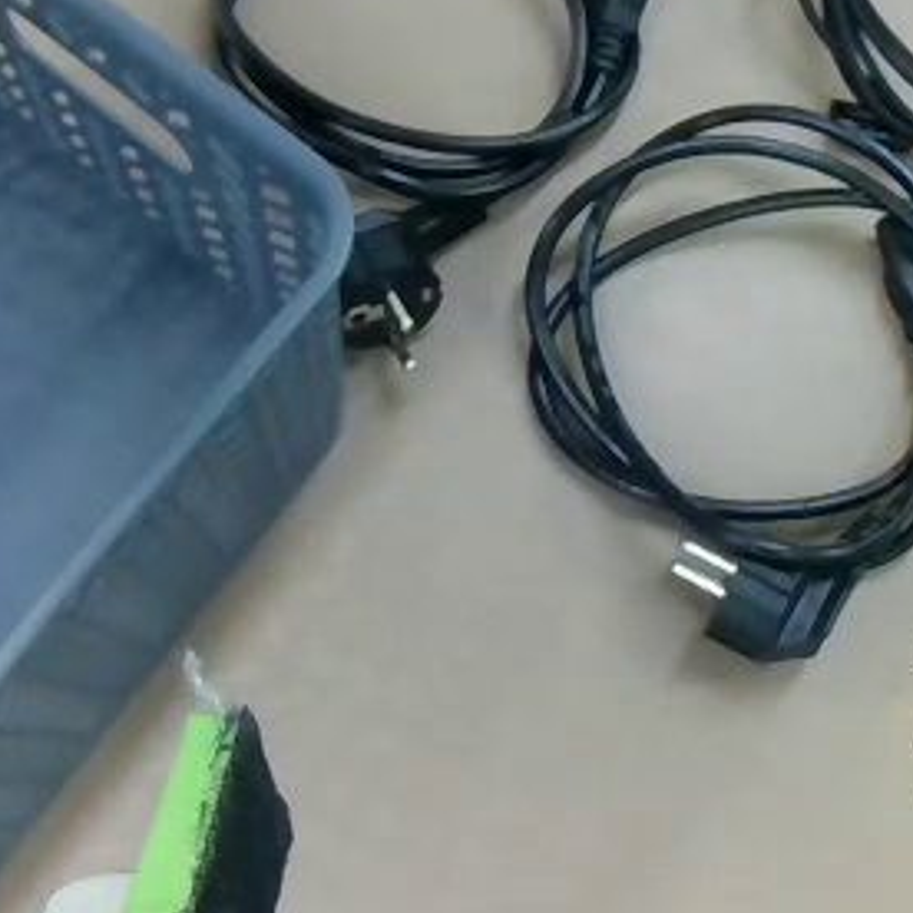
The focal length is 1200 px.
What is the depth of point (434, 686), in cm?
35.6
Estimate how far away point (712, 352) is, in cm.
40.1
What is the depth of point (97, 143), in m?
0.349
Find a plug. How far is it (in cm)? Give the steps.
Location: (775, 616)
Endpoints: (747, 657), (765, 566)
Span in pixels = √((765 - 747)² + (657 - 566)²) = 93 px
Real span ≈ 2.8 cm
Distance from the camera = focal length · real span / span in pixels = 1200 · 2.8 / 93 = 36.1 cm
